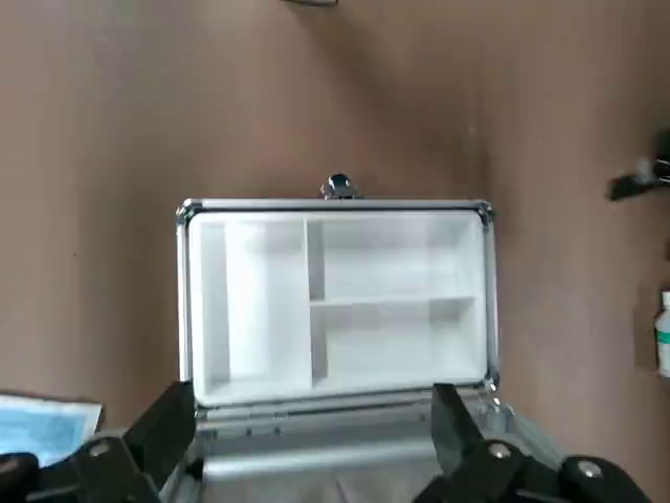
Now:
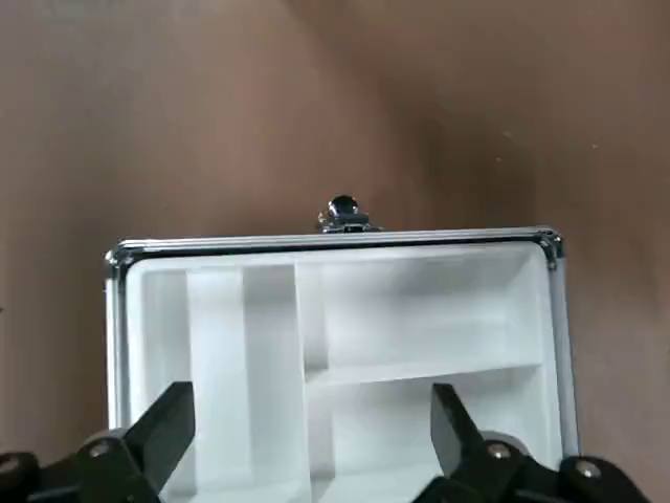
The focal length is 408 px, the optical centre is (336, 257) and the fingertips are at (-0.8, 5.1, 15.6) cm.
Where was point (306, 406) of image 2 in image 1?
[310, 323]
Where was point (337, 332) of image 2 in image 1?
[332, 272]
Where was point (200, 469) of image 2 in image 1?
[232, 365]
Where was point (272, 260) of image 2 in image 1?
[288, 217]
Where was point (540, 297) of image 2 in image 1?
[477, 249]
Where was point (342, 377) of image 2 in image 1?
[336, 303]
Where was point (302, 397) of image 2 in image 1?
[308, 317]
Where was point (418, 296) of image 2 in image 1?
[391, 245]
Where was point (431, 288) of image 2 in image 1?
[400, 241]
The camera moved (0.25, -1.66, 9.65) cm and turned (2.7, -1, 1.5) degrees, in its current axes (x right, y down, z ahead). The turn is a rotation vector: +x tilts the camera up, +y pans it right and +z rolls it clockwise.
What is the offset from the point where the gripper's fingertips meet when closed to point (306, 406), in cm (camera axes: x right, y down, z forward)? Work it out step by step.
Same point in image 1: (310, 323)
Lens distortion: small
Corrected for the turn = (310, 323) rotated by (-2.7, 1, -1.5) degrees = (319, 343)
Disparity in y = 343 − 406 = -63 px
Pixels from centre = 343 − 257 = 86 px
Depth = (focal length × move down − pixels from centre × move ahead) / disparity = (408 × (-1.66) − 86 × 9.65) / (-63) = (-677.28 − 829.9) / (-63) = -1507.18 / (-63) = 23.9 cm
Right of the camera = (x − centre x) × depth / focal length = (306 − 336) × 23.9 / 408 = -1.8 cm
Down from the camera = (y − centre y) × depth / focal length = (406 − 257) × 23.9 / 408 = 8.7 cm
From the fingertips = (right, down, depth) − fingertips = (-1.8, 8.7, 23.9) − (-0.8, 5.1, 15.6) = (-1.0, 3.6, 8.3) cm
Between the fingers? no
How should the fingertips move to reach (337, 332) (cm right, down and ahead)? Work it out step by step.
Same point in image 1: (332, 272)
Lens distortion: small
Corrected for the turn = (332, 272) rotated by (-2.7, 1, -1.5) degrees = (340, 291)
Disparity in y = 291 − 332 = -41 px
Pixels from centre = 291 − 257 = 34 px
Depth = (focal length × move down − pixels from centre × move ahead) / disparity = (408 × (-1.66) − 34 × 9.65) / (-41) = (-677.28 − 328.1) / (-41) = -1005.38 / (-41) = 24.5 cm
Right of the camera = (x − centre x) × depth / focal length = (337 − 336) × 24.5 / 408 = 0.1 cm
Down from the camera = (y − centre y) × depth / focal length = (332 − 257) × 24.5 / 408 = 4.5 cm
From the fingertips = (right, down, depth) − fingertips = (0.1, 4.5, 24.5) − (-0.8, 5.1, 15.6) = (0.9, -0.6, 8.9) cm
Between the fingers? no
